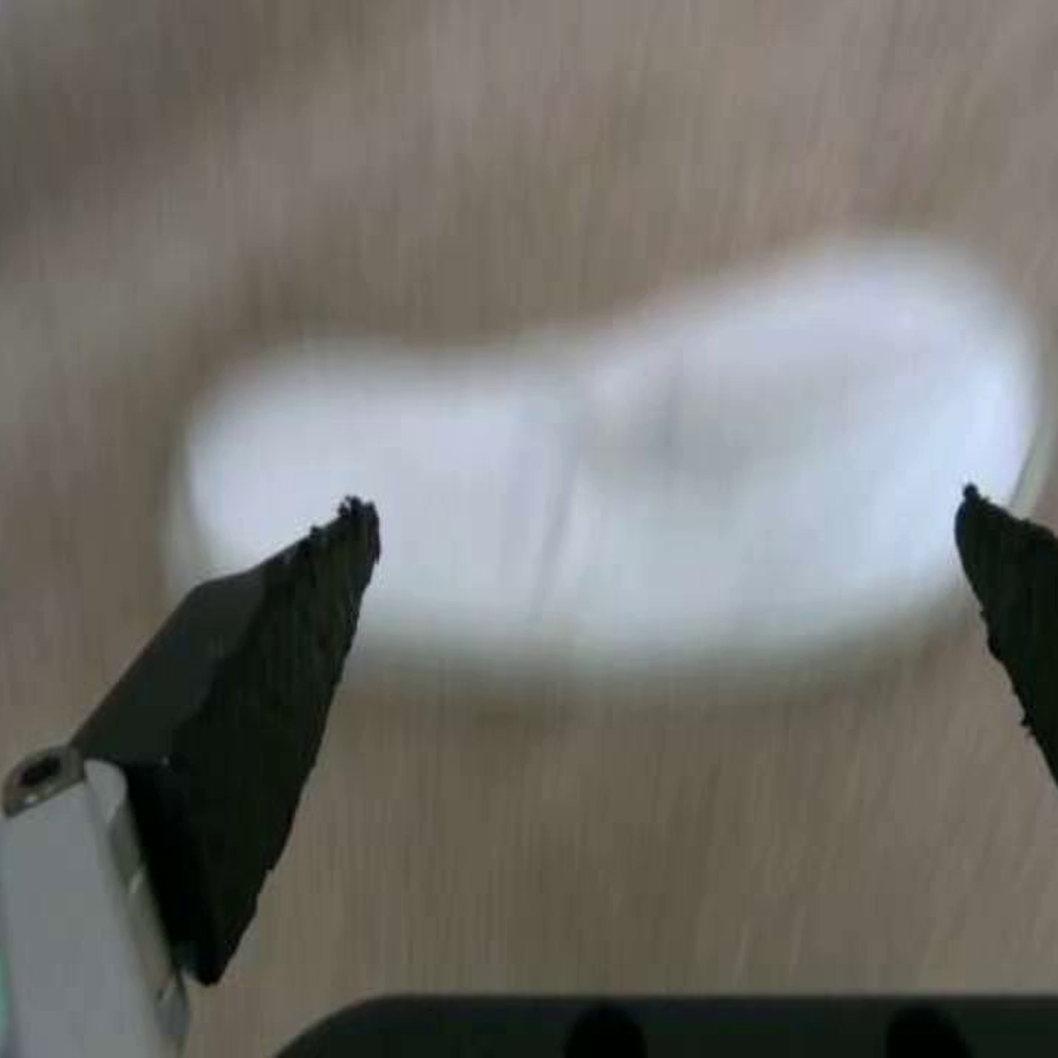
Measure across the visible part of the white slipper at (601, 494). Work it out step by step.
Real size ≈ 34.8 cm
Endpoints: (174, 573), (1054, 411)
Size in pixels = √((1054 - 174)² + (573 - 411)²) = 895 px
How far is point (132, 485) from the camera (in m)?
0.296
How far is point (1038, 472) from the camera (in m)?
0.270
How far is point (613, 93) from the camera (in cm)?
37.9
